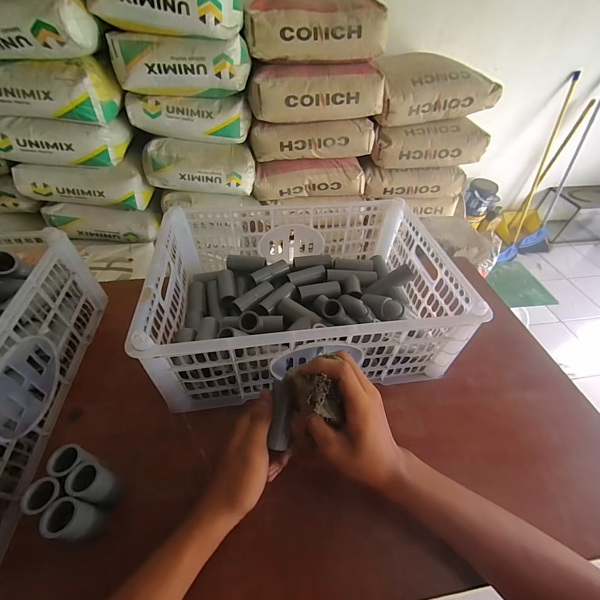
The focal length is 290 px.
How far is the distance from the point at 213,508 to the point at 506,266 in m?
1.32

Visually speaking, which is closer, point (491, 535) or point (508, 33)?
point (491, 535)

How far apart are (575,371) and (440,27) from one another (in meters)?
1.67

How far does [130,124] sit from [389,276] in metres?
0.90

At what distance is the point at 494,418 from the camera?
0.40 metres

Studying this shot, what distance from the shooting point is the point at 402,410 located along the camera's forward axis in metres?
0.40

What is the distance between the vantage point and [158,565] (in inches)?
9.52

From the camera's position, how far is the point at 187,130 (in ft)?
2.93

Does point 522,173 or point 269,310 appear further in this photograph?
point 522,173

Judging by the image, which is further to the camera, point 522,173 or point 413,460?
point 522,173

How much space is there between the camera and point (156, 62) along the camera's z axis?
758mm

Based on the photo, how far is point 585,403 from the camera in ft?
1.36

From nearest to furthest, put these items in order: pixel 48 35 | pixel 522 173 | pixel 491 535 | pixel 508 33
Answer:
pixel 491 535
pixel 48 35
pixel 508 33
pixel 522 173

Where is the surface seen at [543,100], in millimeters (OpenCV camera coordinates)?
(1269, -1039, 1507)

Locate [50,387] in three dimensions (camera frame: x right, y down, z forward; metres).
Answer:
(-0.320, 0.112, 0.371)

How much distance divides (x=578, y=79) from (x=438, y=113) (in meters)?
1.14

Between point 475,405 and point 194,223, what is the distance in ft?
2.65

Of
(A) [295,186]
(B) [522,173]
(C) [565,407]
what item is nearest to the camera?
(C) [565,407]

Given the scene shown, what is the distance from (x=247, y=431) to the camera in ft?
0.95

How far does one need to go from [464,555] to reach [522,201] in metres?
2.25

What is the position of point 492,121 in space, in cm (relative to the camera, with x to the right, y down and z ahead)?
(106.2, -98.1, 159.2)

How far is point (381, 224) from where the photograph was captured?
0.54 m

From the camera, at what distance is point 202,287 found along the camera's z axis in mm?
508
